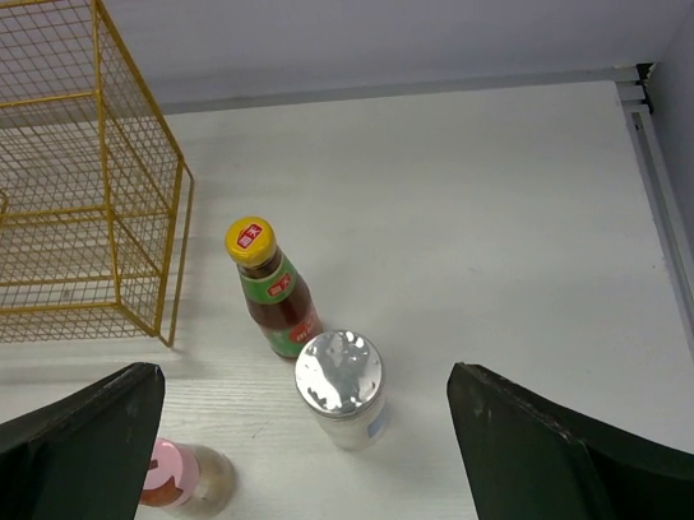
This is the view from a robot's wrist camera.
left or right of the gripper, the yellow-green cap at 249,236?
[A] left [B] right
Answer:
[A]
Would you say the silver-lidded jar at 339,368 is left or right of the gripper?
[A] right [B] left
Answer:
[A]
How far does the hand need to go straight ahead to be even with the yellow-green cap at 249,236?
[A] 12.1 inches [B] 6.5 inches
Answer:
[B]
